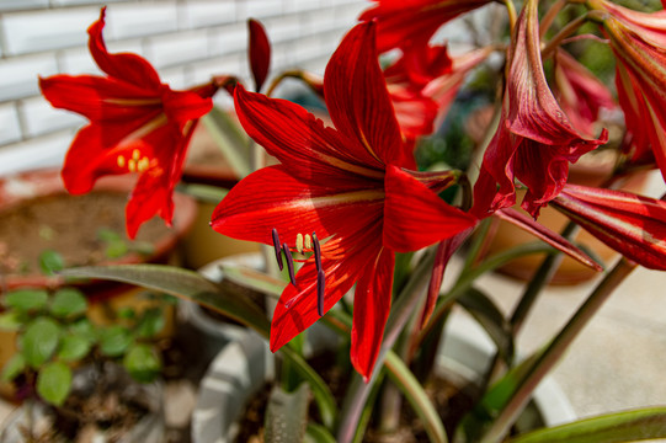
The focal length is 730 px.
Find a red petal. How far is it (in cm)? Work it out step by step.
Position in the image: (294, 208)
Opposite edges: (216, 208), (382, 207)
Apparent size = √((382 − 216)² + (208 − 207)²) = 166 px
Actual size ≈ 7.1 cm
Depth = focal length × actual size ÷ apparent size = 730 × 7.1 ÷ 166 = 31.2 cm
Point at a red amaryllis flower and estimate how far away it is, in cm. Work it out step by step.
Position in the image: (337, 198)
Opposite edges: (350, 31), (367, 378)
Apparent size = √((367 − 350)² + (378 − 31)²) = 347 px
Actual size ≈ 14.3 cm
Depth = focal length × actual size ÷ apparent size = 730 × 14.3 ÷ 347 = 30.1 cm
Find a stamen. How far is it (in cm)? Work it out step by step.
Position in the image: (320, 292)
Opposite edges: (319, 315), (320, 270)
Apparent size = √((320 − 319)² + (315 − 270)²) = 45 px
Actual size ≈ 1.8 cm
Depth = focal length × actual size ÷ apparent size = 730 × 1.8 ÷ 45 = 29.2 cm
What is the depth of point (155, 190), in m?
0.366
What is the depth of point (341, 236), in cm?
31.2
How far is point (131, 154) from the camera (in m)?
0.391
